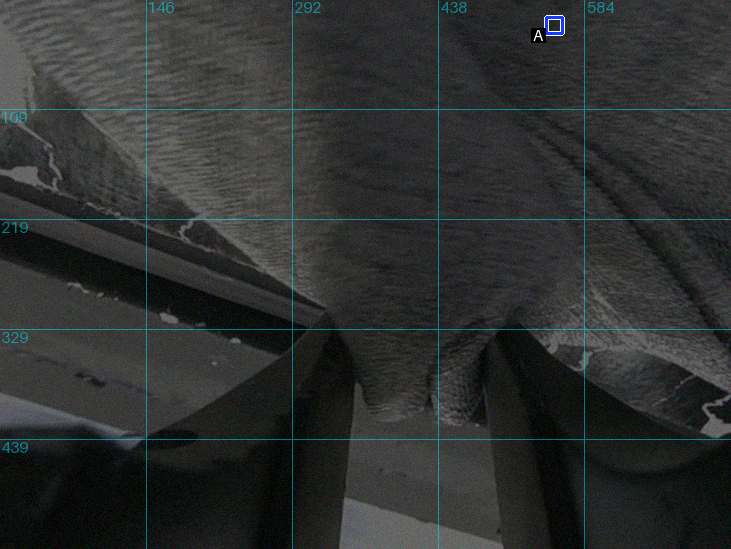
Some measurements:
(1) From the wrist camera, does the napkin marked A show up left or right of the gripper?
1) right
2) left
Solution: 1
